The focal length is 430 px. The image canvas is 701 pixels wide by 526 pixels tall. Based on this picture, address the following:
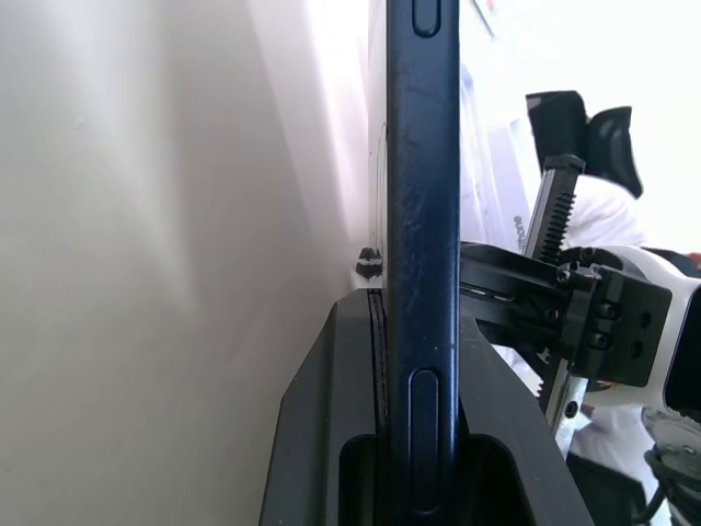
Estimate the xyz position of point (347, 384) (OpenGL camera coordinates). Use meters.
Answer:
(0.000, -0.019, -0.066)

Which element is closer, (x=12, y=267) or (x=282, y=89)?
(x=12, y=267)

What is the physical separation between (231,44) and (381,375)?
100 millimetres

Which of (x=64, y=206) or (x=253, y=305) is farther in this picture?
(x=253, y=305)

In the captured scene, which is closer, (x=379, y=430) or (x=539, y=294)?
(x=379, y=430)

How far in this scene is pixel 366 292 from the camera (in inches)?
3.56

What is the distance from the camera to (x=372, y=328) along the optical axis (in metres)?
0.075

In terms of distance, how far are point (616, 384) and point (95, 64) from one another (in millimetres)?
177

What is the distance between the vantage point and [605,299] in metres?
0.135

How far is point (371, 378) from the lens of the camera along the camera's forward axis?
0.220ft

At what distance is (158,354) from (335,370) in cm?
4.0

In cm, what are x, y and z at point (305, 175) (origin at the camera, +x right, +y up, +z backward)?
(-1.4, 2.7, -13.6)

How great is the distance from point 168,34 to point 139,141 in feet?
0.099

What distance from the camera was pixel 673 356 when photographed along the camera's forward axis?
0.138 m

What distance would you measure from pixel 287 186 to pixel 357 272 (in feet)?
0.115

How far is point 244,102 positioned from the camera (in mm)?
119

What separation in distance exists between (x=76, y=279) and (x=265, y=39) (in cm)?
9.3

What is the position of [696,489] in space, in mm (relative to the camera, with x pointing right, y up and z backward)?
(175, -115, -215)

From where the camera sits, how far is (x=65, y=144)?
3.07 inches

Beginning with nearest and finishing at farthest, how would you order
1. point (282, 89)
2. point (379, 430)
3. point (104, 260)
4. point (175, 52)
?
point (379, 430) → point (104, 260) → point (175, 52) → point (282, 89)

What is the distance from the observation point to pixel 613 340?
13.6 cm

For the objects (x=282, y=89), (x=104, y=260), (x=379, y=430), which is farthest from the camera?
(x=282, y=89)

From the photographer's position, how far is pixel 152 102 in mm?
94
